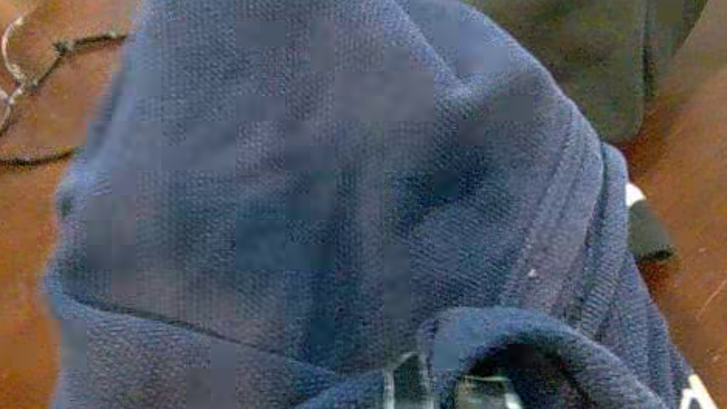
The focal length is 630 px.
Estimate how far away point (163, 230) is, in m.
0.111
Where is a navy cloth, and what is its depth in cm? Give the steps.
Location: (324, 186)
Edge pixels: (52, 311), (644, 287)
Span in pixels = sqrt((644 - 52)^2 + (311 - 287)^2) = 592 px
Physical span: about 10.8 cm
Distance from the camera = focal length * physical span / span in pixels = 630 * 10.8 / 592 = 11.5 cm
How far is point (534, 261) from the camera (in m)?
0.115
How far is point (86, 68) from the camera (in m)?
0.493
